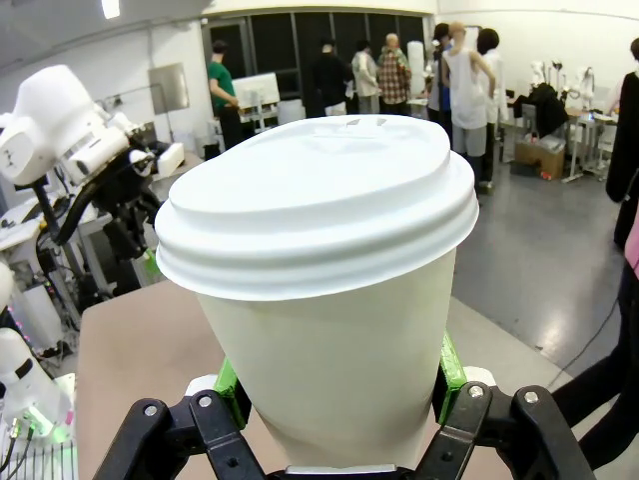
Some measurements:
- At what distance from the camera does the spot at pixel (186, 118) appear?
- about 5643 millimeters
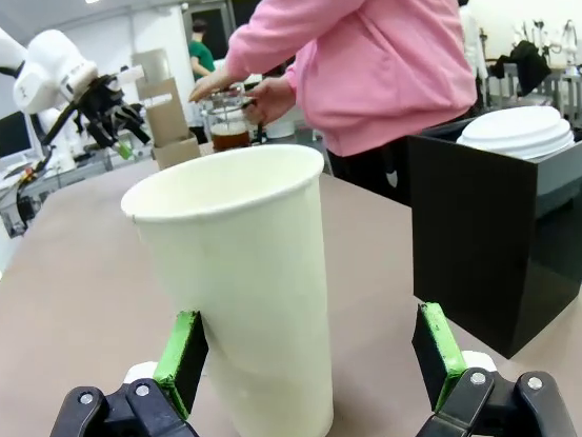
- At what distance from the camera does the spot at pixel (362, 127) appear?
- about 655 millimeters
